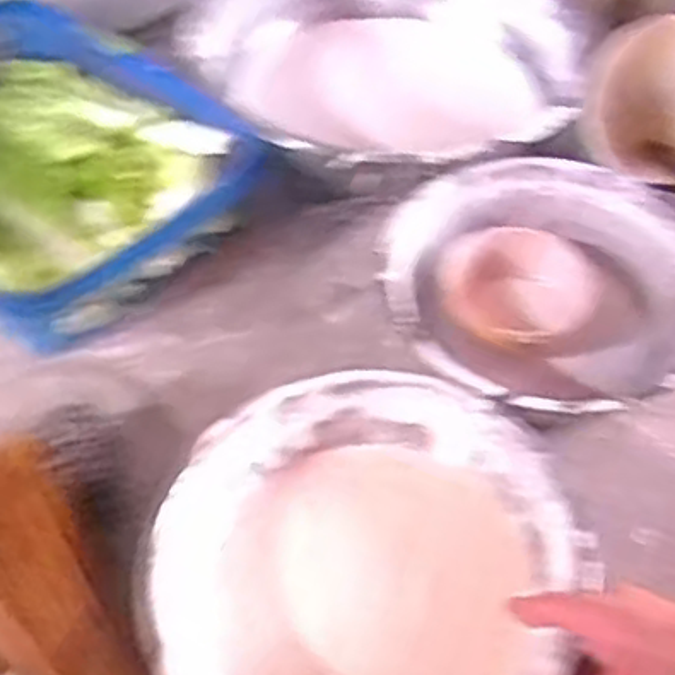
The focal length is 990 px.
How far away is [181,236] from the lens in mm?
783

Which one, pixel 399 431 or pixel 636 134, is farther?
pixel 636 134

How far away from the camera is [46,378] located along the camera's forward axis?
29.80 inches

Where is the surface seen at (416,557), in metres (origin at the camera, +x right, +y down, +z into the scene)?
(0.051, 0.139, 0.641)

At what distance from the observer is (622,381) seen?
2.446ft

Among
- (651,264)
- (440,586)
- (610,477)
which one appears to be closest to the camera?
(440,586)

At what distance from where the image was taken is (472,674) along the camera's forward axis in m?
0.59

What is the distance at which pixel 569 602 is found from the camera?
54.1 cm

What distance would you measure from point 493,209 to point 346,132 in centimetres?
16.3

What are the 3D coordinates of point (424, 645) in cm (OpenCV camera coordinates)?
(5.4, 18.2, 60.6)

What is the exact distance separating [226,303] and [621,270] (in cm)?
32.3

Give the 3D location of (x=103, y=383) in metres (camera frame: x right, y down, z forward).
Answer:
(-0.171, 0.032, 0.762)

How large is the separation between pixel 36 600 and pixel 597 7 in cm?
86.4

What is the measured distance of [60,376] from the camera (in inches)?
29.88

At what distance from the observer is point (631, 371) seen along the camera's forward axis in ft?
2.45

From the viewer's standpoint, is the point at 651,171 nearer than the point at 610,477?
No

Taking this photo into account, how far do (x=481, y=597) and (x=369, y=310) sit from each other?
253 mm

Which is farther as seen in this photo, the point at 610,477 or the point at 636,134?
the point at 636,134

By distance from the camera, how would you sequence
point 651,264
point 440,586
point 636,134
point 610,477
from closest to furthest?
point 440,586
point 610,477
point 651,264
point 636,134

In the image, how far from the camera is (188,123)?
0.85m

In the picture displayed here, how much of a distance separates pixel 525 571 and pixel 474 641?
0.06m

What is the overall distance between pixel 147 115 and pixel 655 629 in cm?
59.5

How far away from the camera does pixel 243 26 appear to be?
91.8 cm
